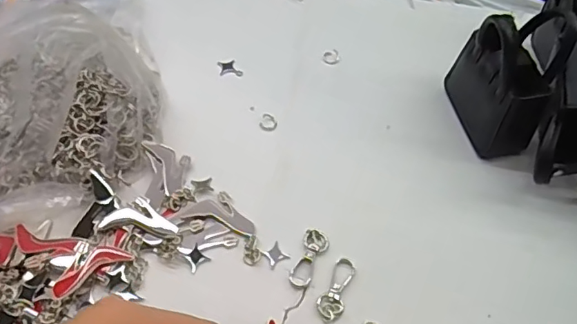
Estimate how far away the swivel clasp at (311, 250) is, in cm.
32.5
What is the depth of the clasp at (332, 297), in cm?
31.4
